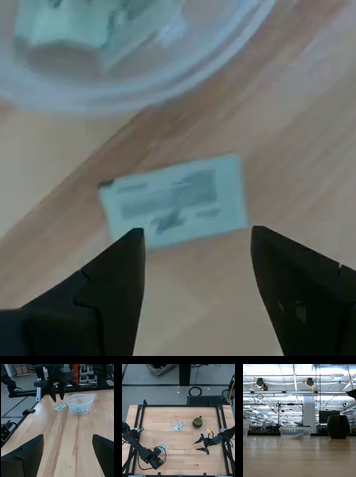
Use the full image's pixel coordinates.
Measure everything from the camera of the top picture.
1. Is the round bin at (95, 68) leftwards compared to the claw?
yep
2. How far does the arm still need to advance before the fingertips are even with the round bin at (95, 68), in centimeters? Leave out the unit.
4.0
